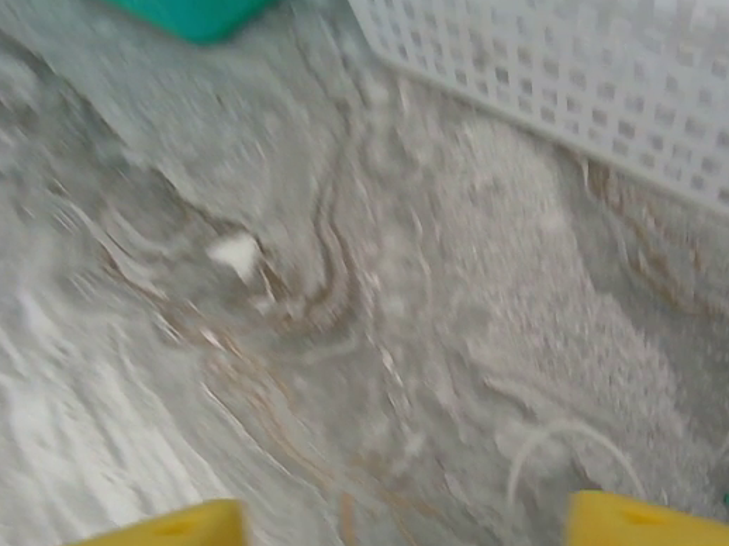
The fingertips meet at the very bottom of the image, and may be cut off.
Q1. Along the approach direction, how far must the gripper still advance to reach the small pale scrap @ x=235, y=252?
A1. The small pale scrap @ x=235, y=252 is 14.0 cm ahead.

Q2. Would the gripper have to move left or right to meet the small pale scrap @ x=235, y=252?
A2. The answer is left.

